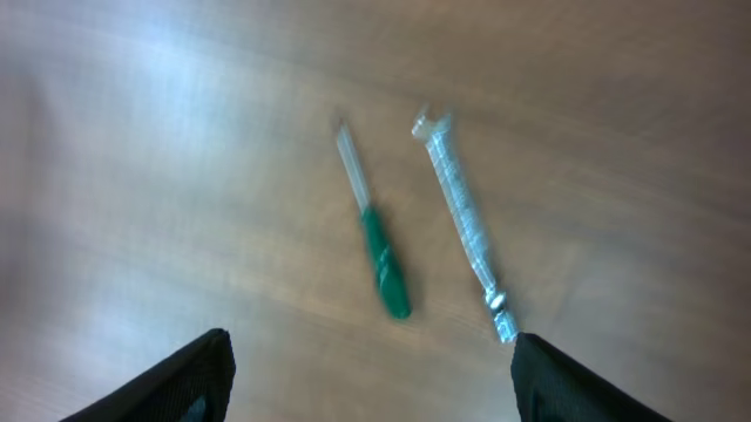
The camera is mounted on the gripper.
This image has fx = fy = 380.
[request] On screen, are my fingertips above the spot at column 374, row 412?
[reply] Yes.
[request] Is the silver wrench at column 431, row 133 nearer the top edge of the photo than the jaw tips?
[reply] Yes.
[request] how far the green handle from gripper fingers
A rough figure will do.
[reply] Approximately 149 mm.
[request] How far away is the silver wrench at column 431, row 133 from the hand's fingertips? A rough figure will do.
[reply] 167 mm in a straight line.
